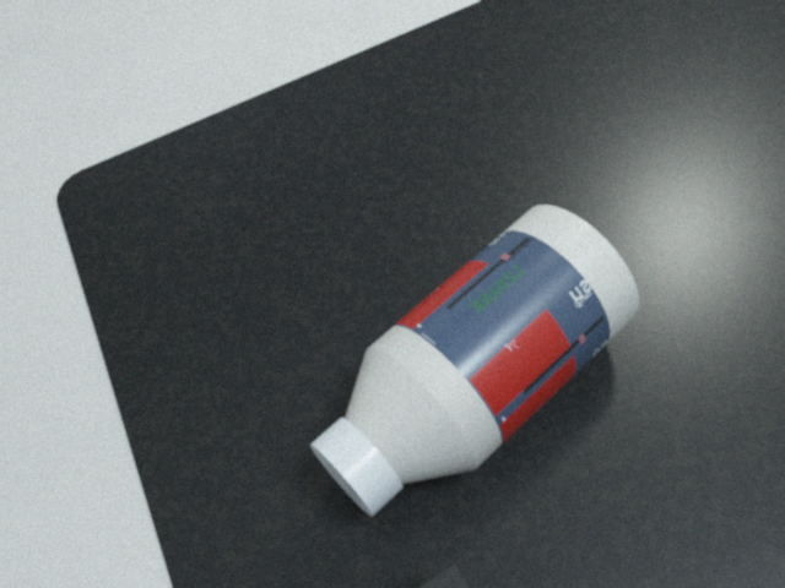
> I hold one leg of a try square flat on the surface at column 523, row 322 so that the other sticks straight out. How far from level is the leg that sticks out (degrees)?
64 degrees.
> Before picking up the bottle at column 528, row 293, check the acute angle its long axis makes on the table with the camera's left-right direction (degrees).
42 degrees.
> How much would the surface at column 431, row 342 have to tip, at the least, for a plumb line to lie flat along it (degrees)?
82 degrees.
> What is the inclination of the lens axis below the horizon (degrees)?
57 degrees.
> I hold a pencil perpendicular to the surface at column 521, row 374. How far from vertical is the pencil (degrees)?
51 degrees.
